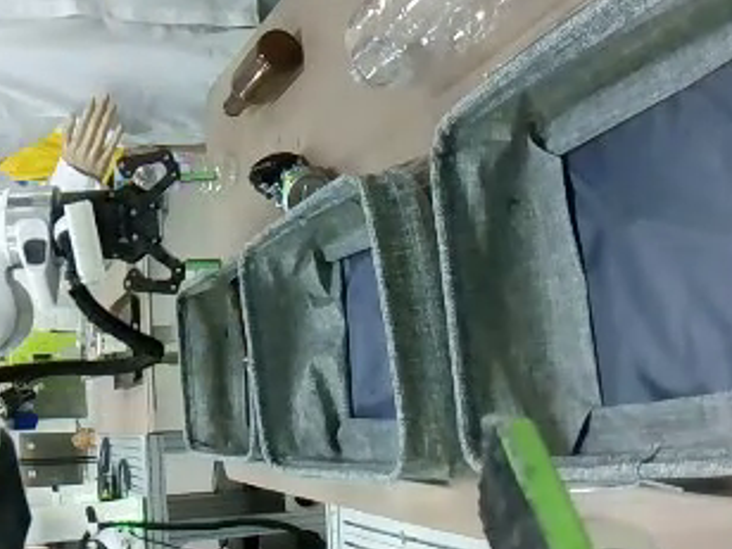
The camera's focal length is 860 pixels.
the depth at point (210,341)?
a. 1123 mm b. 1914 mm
a. 1123 mm
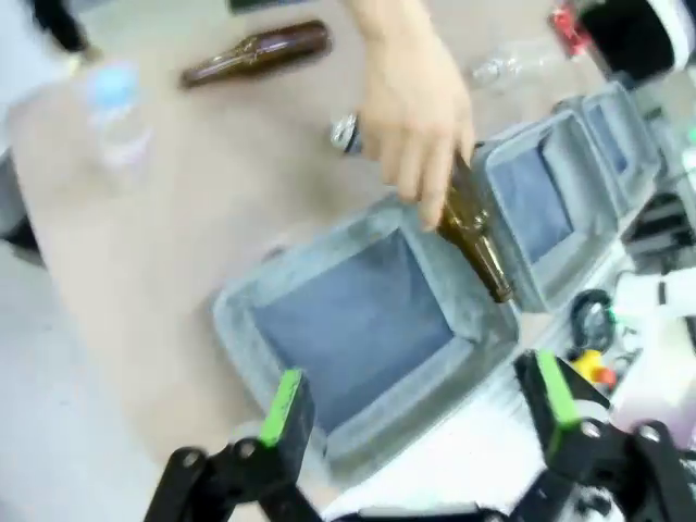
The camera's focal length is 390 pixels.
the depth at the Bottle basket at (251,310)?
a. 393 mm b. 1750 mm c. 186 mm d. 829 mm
a. 393 mm
